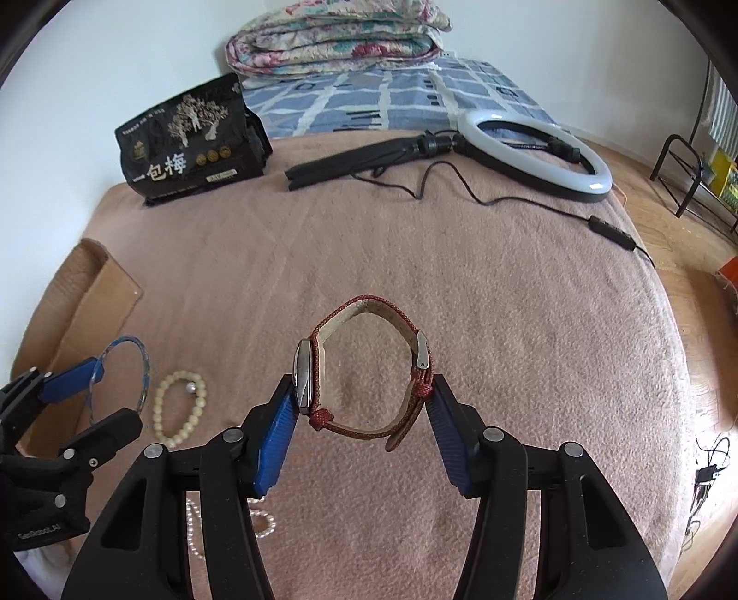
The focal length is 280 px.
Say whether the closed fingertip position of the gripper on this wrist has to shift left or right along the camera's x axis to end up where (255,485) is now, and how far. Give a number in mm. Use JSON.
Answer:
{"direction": "left", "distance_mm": 30}

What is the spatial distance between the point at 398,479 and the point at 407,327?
0.10 m

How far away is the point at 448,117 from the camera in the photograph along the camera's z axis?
0.41 metres

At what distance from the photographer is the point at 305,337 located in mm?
201

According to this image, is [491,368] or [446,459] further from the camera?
[491,368]

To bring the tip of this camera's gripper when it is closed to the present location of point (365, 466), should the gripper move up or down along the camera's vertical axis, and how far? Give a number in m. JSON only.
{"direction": "down", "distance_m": 0.059}

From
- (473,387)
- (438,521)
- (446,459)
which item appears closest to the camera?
(446,459)

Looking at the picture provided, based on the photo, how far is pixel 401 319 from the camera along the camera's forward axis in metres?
0.12

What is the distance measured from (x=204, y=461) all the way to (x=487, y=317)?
0.628ft

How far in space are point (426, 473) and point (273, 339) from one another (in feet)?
0.46

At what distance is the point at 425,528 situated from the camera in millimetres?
126

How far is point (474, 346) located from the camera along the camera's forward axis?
18.3 centimetres

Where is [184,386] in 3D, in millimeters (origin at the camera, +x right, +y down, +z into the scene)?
(-143, 64, 187)

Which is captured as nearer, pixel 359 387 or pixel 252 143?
pixel 359 387

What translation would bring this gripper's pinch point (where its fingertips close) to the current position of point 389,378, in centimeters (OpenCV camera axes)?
(1.6, 1.0, 4.9)

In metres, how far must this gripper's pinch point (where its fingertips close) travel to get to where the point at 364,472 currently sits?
0.07

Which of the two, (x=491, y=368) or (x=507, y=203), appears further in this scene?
(x=507, y=203)

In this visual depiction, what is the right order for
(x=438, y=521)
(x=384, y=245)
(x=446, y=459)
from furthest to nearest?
1. (x=384, y=245)
2. (x=438, y=521)
3. (x=446, y=459)

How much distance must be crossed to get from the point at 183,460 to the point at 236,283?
194 mm

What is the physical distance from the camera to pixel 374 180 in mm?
295

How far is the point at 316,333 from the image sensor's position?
11.5 centimetres

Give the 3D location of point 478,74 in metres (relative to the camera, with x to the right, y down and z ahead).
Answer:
(0.390, -0.789, 0.664)

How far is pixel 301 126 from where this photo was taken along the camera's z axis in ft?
1.45

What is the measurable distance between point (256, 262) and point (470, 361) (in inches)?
7.82

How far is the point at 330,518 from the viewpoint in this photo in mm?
134

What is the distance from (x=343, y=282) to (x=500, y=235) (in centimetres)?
15.0

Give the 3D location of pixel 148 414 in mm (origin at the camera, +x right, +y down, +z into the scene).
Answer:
(-182, 91, 174)
